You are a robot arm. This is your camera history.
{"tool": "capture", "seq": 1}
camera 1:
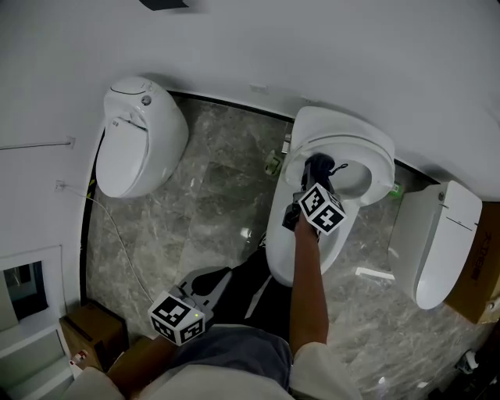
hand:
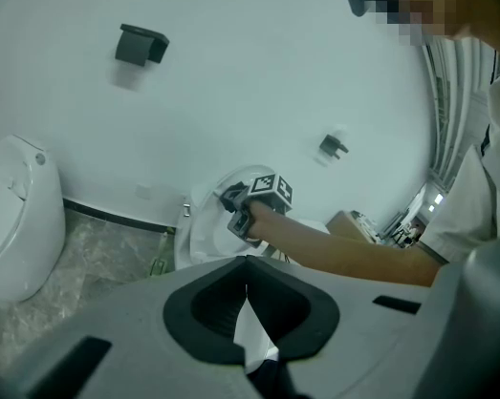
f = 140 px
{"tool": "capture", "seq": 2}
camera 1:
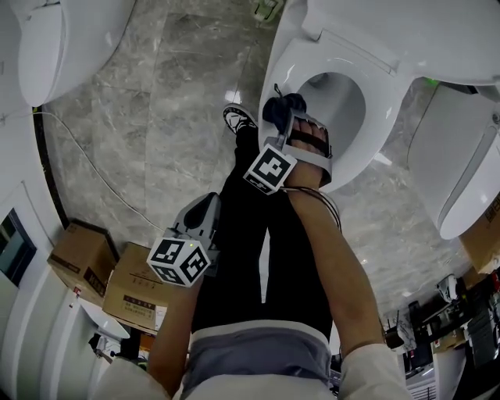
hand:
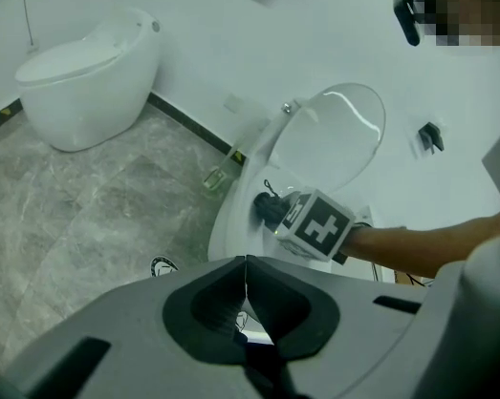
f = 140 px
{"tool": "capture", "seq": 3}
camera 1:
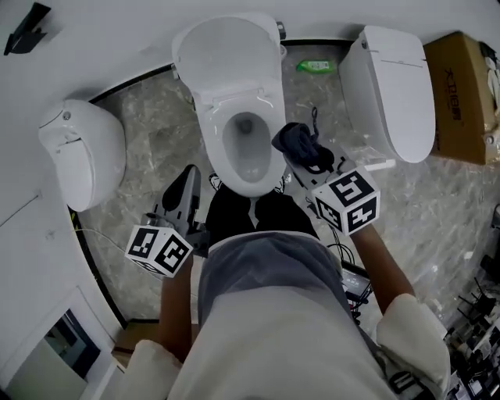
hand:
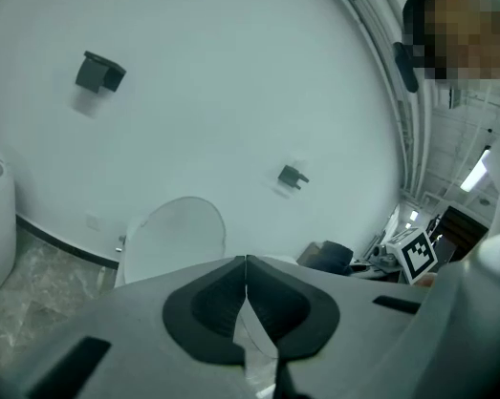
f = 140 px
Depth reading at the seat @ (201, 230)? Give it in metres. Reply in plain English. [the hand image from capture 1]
0.524 meters or so.
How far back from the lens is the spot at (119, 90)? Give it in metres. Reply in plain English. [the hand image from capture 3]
It's roughly 0.365 meters from the lens.
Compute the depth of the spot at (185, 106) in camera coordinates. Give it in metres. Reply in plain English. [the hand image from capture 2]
That's 0.784 meters.
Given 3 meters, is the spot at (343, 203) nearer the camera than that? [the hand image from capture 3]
yes
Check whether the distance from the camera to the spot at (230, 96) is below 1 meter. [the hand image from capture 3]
yes
